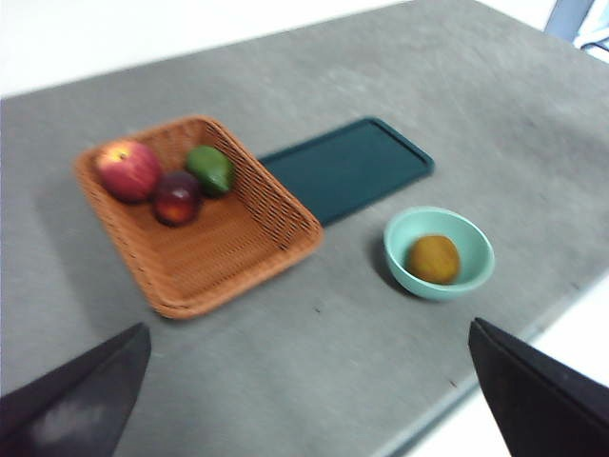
- What distance is the surface at <559, 51> from the camera at (mm)? No need to be exact.
= 978
- What's the camera's distance to the surface at <512, 355> (mm)? No need to be exact.
= 99
- The surface at <512, 355> is how far from the surface at <49, 439> (mm)? No need to be exact.
= 98
- camera distance: the surface at <553, 237> less than the surface at <587, 397>? True or false?
= false
